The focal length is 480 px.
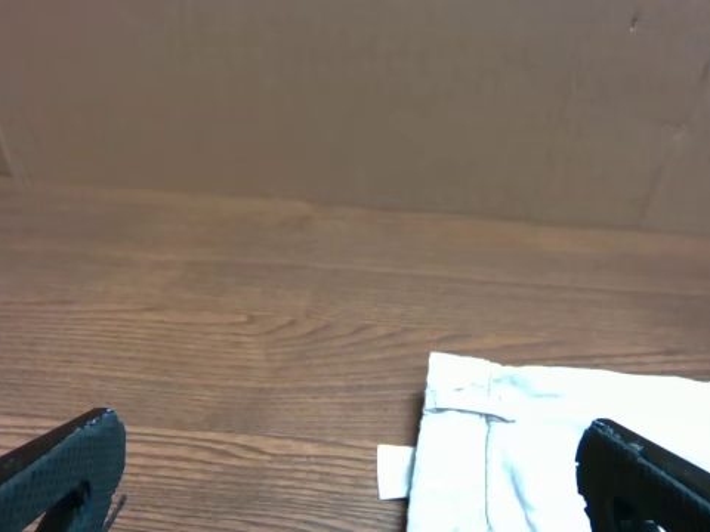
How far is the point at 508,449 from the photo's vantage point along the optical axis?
0.928 ft

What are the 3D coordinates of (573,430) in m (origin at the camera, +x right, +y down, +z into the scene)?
(0.138, 0.104, 0.301)

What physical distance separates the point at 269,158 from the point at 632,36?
423 mm

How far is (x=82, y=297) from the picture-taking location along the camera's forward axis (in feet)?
1.343

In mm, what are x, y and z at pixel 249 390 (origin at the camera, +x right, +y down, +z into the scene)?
(-73, 86, 332)

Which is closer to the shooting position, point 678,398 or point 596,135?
point 678,398

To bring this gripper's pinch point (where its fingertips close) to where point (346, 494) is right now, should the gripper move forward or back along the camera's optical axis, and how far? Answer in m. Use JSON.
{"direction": "forward", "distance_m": 0.174}

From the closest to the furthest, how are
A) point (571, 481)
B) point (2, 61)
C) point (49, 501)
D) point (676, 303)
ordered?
point (49, 501) → point (571, 481) → point (676, 303) → point (2, 61)

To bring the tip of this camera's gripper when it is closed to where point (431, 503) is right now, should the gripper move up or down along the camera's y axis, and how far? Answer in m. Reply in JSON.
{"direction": "down", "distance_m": 0.090}

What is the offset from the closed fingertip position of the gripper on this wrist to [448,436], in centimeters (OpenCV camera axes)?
(5.7, 6.8, 19.1)

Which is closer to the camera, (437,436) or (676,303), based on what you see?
(437,436)

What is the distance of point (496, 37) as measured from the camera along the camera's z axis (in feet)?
1.670

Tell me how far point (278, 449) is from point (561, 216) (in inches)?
19.32

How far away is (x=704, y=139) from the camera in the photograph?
565mm

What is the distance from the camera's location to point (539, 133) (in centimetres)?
56.5

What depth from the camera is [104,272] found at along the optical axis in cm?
44.6

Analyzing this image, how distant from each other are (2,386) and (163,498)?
15.0 cm

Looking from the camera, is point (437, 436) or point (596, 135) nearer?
point (437, 436)

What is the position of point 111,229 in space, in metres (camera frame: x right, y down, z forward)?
(-0.264, -0.039, 0.519)

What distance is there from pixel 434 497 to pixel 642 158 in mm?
514

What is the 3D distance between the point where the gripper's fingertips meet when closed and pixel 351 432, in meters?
0.224

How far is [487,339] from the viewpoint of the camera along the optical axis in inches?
15.91

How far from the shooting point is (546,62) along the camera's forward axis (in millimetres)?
522

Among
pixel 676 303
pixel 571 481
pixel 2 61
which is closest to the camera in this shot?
pixel 571 481

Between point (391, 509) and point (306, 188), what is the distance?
1.397 feet

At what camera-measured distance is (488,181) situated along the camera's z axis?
599mm

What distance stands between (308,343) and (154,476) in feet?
0.480
